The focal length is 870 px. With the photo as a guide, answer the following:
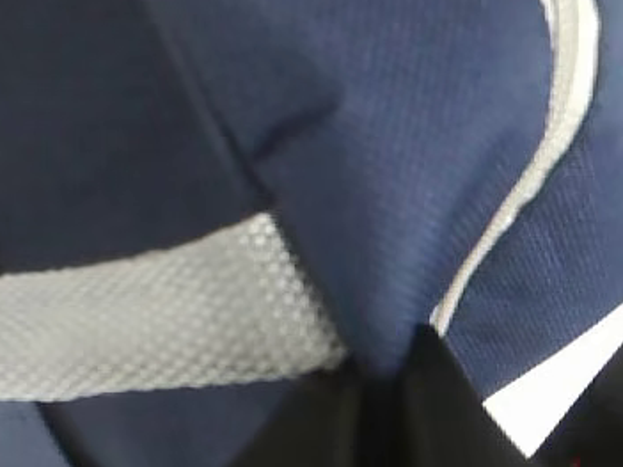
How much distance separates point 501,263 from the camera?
0.13 meters

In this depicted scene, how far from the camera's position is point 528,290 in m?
0.14

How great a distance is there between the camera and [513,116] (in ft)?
0.40

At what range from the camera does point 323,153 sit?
10.9 centimetres

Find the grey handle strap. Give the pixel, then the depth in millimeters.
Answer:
(68, 331), 120 millimeters

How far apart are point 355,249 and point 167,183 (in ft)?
0.09

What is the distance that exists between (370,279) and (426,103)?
24 mm

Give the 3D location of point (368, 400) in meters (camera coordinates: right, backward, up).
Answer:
(0.007, -0.102, -0.019)

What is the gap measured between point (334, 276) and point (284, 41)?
30 mm

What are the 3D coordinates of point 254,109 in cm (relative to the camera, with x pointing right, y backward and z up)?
(-0.7, -11.1, 1.6)

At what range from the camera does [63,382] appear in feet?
0.39

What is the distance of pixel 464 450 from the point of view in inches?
3.36

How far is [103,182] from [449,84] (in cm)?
4.9

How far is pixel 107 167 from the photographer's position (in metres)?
0.12

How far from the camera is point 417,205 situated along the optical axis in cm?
11.1
